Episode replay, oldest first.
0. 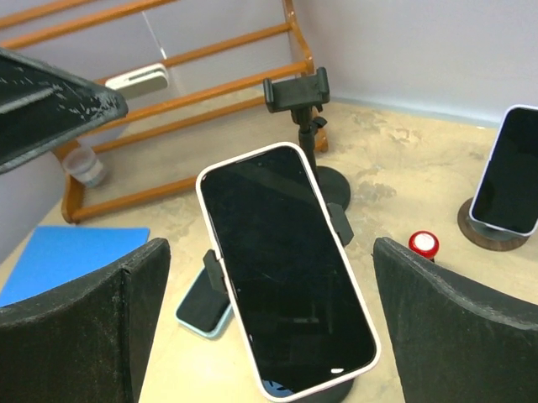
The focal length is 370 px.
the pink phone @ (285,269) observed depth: 22.2 centimeters
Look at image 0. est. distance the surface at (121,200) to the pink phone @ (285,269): 52.5 centimeters
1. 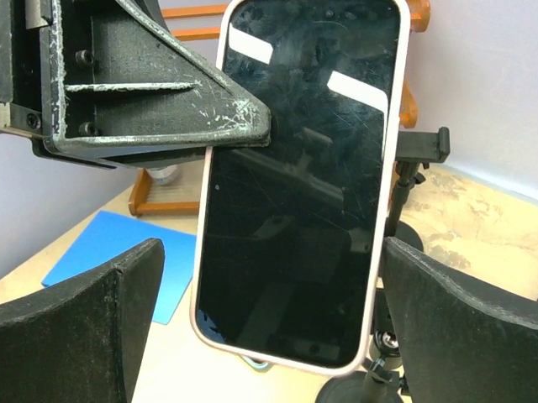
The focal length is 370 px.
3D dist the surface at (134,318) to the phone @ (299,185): 7.5 centimeters
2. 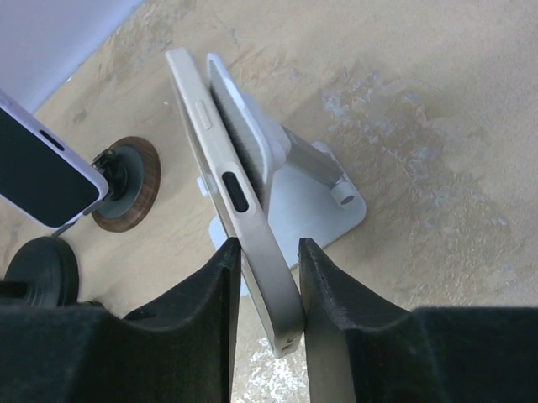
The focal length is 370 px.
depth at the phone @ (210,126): 14.7 centimeters
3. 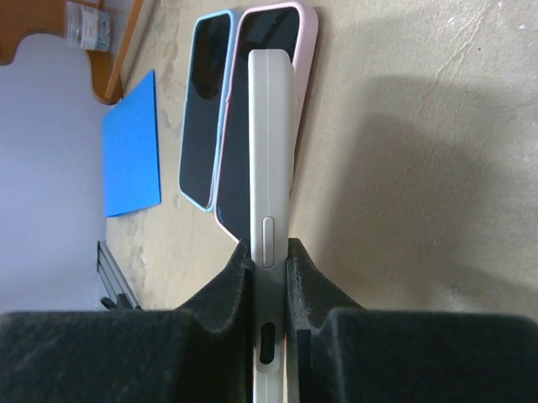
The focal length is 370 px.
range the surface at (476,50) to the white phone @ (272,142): 8.7 centimeters
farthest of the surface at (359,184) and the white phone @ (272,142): the surface at (359,184)
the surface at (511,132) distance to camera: 12.1 centimeters
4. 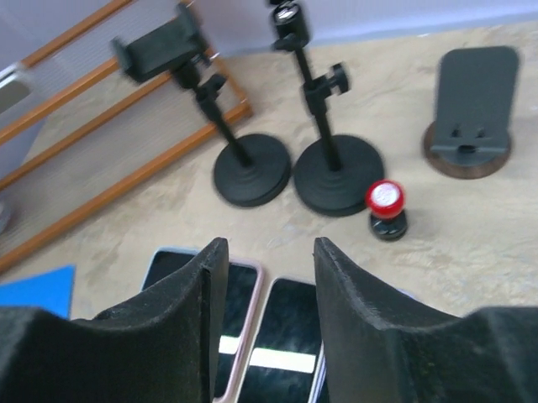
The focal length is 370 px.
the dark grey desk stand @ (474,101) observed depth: 34.3 centimeters
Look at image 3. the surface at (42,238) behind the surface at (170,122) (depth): 25.8 centimeters
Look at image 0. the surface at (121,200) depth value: 66.5 centimeters
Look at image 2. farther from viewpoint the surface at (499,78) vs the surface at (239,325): the surface at (239,325)
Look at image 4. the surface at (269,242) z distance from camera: 44.1 centimeters
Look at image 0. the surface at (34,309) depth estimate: 7.7 centimeters
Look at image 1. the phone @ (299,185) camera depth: 14.3 centimeters
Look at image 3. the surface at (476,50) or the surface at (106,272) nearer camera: the surface at (476,50)
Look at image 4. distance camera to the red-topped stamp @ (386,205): 33.6 centimeters
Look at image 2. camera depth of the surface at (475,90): 21.5 centimeters
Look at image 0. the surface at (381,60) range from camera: 64.1 centimeters
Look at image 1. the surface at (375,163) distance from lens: 13.5 centimeters
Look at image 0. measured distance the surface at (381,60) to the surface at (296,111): 29.0 centimeters
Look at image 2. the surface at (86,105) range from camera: 41.8 centimeters
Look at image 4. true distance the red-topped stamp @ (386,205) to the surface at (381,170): 9.8 centimeters
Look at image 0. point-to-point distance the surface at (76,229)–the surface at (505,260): 68.7 centimeters
